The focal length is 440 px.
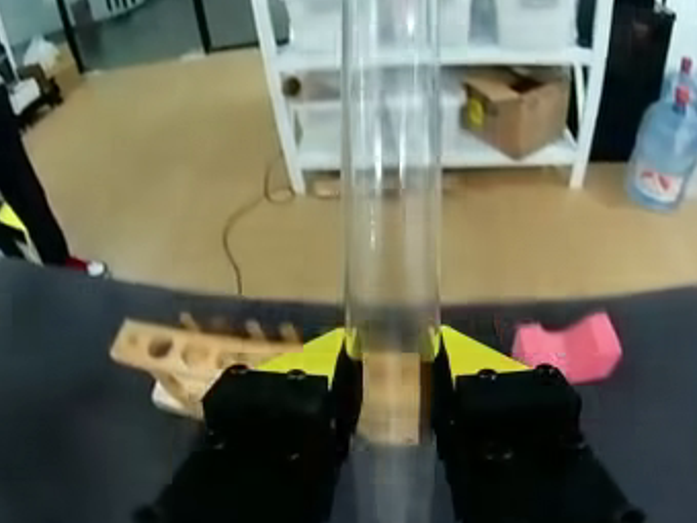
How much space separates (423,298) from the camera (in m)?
0.095

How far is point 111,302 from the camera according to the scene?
1.458 ft

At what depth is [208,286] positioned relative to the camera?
4.992ft

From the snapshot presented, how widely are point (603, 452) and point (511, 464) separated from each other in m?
0.287

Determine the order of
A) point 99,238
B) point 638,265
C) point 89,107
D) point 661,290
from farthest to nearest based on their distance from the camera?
1. point 89,107
2. point 99,238
3. point 638,265
4. point 661,290

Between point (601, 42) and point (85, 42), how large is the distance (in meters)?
4.304

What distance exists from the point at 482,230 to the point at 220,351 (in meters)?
1.334

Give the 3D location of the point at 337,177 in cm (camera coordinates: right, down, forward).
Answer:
(-4.8, -34.5, 176.8)

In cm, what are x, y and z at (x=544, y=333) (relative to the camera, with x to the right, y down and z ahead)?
(15.1, 6.2, 31.6)

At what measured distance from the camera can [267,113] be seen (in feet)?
7.502

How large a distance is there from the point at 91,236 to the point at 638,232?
7.619ft

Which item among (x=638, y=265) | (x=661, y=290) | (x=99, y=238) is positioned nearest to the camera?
(x=661, y=290)

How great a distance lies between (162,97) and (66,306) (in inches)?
107.51

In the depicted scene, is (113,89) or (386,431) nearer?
(386,431)

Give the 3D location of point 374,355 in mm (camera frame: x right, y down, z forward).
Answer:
(5, 22, 98)

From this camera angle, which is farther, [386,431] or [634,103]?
[634,103]

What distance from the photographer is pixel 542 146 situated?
1.485 meters

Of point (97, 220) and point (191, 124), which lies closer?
point (97, 220)

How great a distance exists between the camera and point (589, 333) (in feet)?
1.005

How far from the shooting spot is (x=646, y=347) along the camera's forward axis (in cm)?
32.1

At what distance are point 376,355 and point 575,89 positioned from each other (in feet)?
5.624

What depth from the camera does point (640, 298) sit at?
35.7 cm

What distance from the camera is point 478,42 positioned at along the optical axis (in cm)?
123.8
